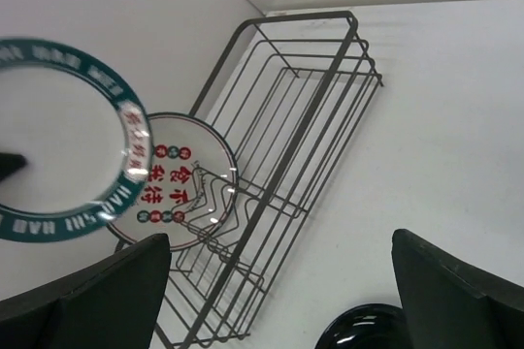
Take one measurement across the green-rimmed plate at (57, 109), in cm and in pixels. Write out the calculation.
Physical size ≈ 19.3 cm
Edges: (66, 46), (66, 238)
Size in the image = 238 − 46 = 192 px
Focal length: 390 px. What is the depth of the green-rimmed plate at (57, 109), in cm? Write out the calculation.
Distance = focal length × physical size ÷ size in the image = 390 × 19.3 ÷ 192 = 39.2 cm
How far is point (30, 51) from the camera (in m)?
0.342
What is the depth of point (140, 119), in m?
0.406
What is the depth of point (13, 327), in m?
0.067
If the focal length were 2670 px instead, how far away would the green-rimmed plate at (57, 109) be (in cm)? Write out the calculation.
Distance = focal length × physical size ÷ size in the image = 2670 × 19.3 ÷ 192 = 268.4 cm
